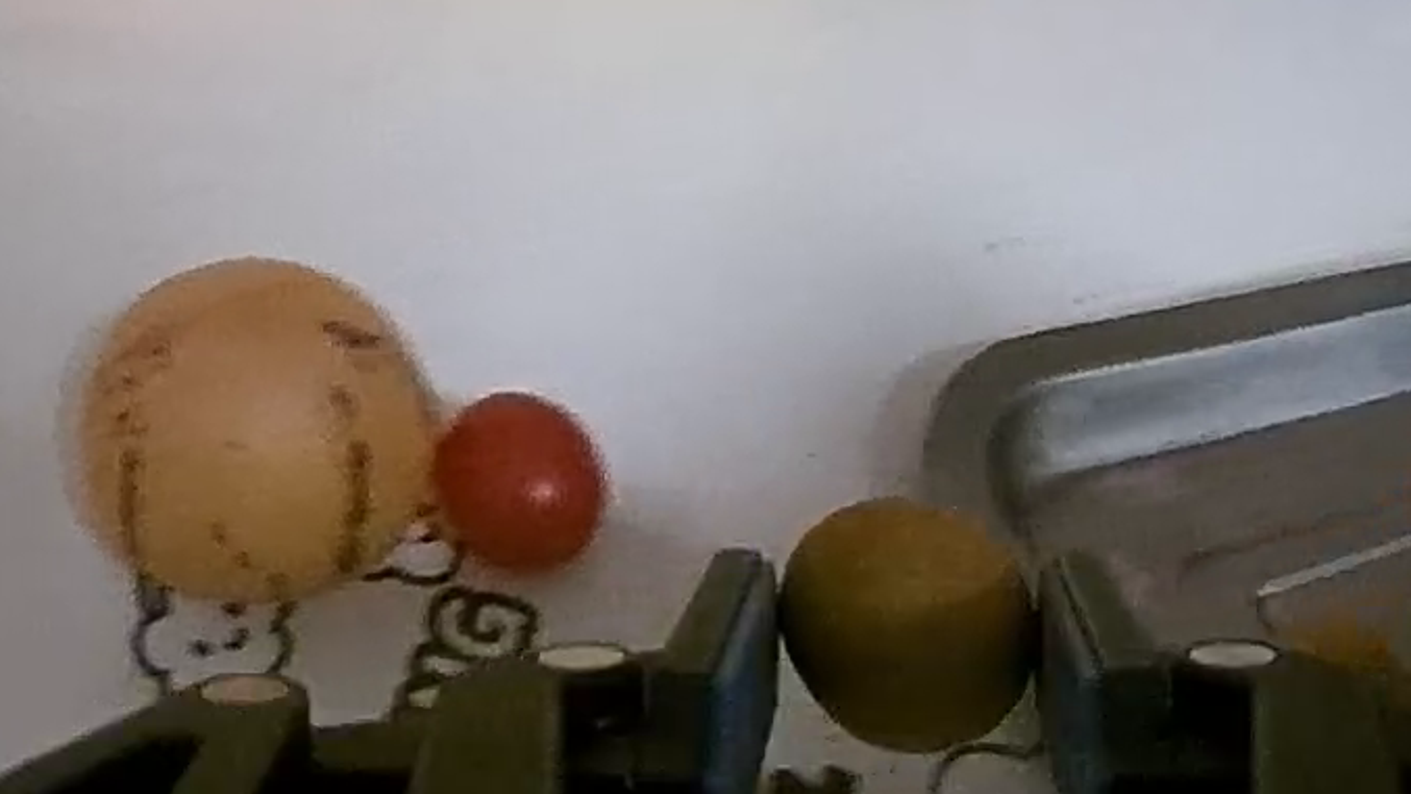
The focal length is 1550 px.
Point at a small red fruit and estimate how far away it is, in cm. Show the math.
Pixel: (522, 484)
Edge pixels: (494, 570), (542, 402)
Span in the image = √((542 − 494)² + (570 − 402)²) = 175 px
Real span ≈ 2.4 cm
Depth = focal length × real span ÷ span in the image = 1550 × 2.4 ÷ 175 = 21.3 cm
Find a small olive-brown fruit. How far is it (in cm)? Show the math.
Pixel: (907, 624)
Edge pixels: (906, 499), (906, 753)
Span in the image = 753 − 499 = 254 px
Real span ≈ 2.7 cm
Depth = focal length × real span ÷ span in the image = 1550 × 2.7 ÷ 254 = 16.5 cm
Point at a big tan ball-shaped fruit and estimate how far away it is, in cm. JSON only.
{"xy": [251, 436], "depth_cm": 17.2}
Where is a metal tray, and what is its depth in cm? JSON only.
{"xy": [1309, 422], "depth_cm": 28.7}
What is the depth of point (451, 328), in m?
0.244
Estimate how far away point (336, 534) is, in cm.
17.9
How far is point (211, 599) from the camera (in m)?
0.178
